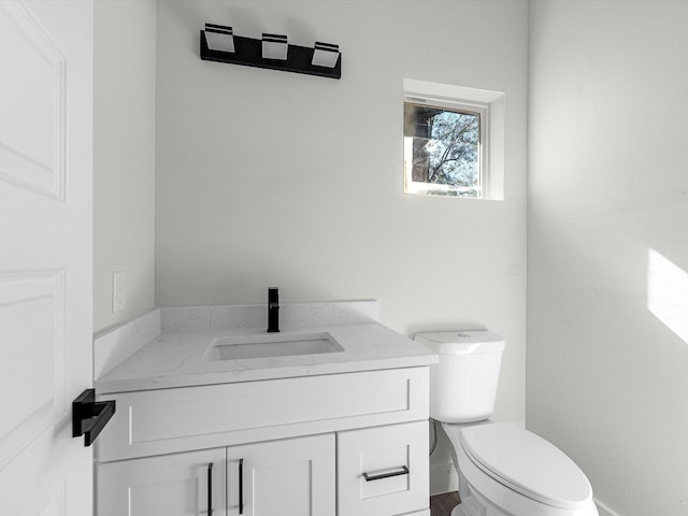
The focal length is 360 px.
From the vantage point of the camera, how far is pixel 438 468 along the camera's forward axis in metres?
1.73

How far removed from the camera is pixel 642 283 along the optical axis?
1.35 metres

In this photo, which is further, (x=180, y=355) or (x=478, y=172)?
(x=478, y=172)

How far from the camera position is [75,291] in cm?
57

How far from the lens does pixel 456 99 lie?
1918 mm

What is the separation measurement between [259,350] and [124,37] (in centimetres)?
111

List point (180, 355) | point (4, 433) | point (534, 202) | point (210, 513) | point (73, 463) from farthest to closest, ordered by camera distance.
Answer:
point (534, 202) > point (180, 355) > point (210, 513) > point (73, 463) > point (4, 433)

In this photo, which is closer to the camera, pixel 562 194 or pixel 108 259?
pixel 108 259

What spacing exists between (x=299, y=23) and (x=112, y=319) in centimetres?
142

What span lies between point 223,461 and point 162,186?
1053mm

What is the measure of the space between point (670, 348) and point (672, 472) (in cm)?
43

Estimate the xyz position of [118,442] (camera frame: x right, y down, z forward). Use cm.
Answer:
(-55, 45, 87)

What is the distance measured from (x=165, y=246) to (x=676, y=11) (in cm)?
206

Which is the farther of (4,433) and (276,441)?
(276,441)

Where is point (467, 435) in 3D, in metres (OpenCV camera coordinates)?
(0.47, 0.67, 1.34)

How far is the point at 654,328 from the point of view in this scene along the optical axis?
1.31m

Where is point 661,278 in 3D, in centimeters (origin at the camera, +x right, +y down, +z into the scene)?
(115, 8, 128)

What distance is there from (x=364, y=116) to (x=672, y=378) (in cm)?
157

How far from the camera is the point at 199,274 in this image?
1.48 meters

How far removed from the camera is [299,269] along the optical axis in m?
1.58

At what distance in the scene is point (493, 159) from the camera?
1.96m

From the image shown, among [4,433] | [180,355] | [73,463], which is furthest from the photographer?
[180,355]

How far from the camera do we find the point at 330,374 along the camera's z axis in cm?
102
